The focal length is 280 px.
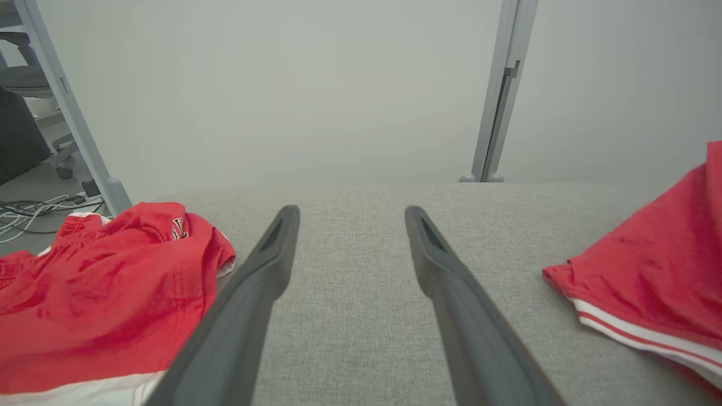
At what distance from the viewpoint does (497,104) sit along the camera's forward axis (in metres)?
0.621

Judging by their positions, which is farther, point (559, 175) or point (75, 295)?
point (559, 175)

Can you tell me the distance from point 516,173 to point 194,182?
848mm

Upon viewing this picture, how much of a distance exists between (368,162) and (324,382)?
56.0cm

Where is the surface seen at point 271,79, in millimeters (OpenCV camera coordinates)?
(-195, -256, 598)

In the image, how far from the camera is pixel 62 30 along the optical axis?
554 mm

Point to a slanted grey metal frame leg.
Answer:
[62,107]

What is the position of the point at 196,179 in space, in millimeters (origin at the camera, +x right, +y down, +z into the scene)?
(-441, -44, 732)

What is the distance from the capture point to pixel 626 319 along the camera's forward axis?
17.4 centimetres

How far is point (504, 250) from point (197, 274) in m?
0.264

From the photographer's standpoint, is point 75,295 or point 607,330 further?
point 75,295

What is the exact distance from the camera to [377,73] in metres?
0.584

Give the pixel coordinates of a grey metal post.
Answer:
(505,91)

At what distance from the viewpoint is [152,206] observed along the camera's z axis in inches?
11.23

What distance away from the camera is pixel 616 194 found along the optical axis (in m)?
0.355

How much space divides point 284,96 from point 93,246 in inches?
18.24

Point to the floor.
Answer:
(47, 223)

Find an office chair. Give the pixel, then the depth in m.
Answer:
[59, 166], 1.309 m

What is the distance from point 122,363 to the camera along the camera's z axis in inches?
6.80

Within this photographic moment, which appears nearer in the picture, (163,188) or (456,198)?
(456,198)

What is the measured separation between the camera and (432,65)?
1.877 ft
